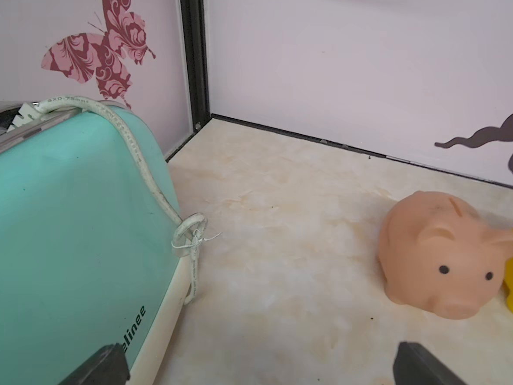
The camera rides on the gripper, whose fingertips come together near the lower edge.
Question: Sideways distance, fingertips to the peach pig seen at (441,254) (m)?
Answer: I'd say 0.159 m to the right.

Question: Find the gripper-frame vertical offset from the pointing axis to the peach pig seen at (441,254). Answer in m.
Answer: Shift 0.066 m down.

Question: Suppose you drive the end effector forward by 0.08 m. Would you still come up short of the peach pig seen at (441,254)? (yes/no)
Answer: yes

